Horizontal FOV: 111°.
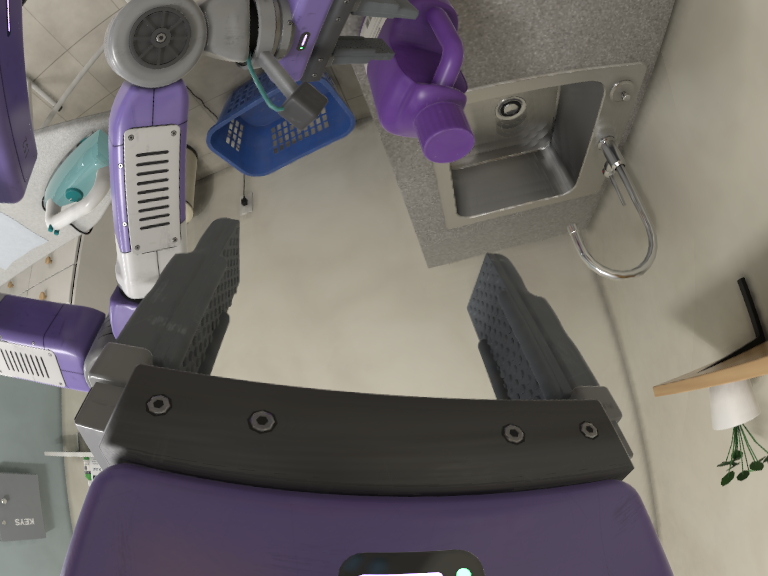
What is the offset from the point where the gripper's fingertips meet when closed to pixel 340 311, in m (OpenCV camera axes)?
(-0.161, 0.100, 1.388)

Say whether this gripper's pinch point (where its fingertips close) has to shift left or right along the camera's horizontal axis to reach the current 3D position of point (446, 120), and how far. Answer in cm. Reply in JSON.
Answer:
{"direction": "right", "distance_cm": 7.1}

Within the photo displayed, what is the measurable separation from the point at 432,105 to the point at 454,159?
65 millimetres

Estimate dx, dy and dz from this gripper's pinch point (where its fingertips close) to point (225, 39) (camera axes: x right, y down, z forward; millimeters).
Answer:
(-100, -162, 66)

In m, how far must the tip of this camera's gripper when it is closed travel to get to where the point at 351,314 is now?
1.383

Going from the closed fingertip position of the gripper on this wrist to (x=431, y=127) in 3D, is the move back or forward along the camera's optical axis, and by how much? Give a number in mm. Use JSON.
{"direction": "forward", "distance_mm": 218}

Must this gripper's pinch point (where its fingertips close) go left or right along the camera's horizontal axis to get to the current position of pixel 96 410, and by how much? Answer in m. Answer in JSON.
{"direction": "left", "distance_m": 0.047}

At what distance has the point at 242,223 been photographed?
1.807 m

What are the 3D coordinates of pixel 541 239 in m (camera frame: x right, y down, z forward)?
(0.575, -0.177, 1.360)

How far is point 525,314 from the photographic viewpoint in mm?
119

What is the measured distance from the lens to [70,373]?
302 mm

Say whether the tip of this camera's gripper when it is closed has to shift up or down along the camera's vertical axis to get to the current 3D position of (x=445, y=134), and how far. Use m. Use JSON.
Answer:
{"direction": "up", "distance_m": 0.144}

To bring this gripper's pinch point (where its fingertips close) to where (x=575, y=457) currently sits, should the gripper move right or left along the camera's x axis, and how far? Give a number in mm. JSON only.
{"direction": "right", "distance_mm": 44}

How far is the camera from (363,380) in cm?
143.2

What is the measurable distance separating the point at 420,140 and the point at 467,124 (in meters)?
0.052

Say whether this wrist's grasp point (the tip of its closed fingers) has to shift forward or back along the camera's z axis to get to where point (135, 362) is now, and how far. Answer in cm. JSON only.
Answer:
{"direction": "back", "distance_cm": 8.2}

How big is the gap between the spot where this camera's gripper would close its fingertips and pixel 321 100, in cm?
16.2

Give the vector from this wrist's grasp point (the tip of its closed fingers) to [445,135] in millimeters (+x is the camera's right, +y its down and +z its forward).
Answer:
(70, -143, 218)

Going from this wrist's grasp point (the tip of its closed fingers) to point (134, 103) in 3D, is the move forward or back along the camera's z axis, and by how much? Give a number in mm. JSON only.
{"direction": "forward", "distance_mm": 50}

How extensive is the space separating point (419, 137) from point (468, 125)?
0.053 meters
